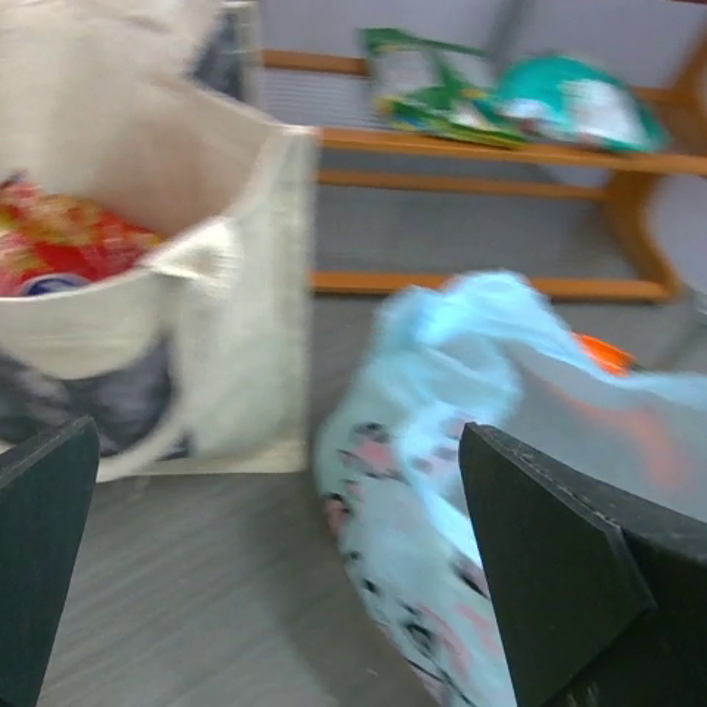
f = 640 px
Prompt: Tell me the sideways offset of the red snack packet seen at column 39, row 243 relative to the end effector. Answer in cm.
Response: Left by 19.6 centimetres.

Prompt: How far forward until the jaws are level with the red snack packet seen at column 39, row 243, in cm?
Response: 31.3 centimetres.

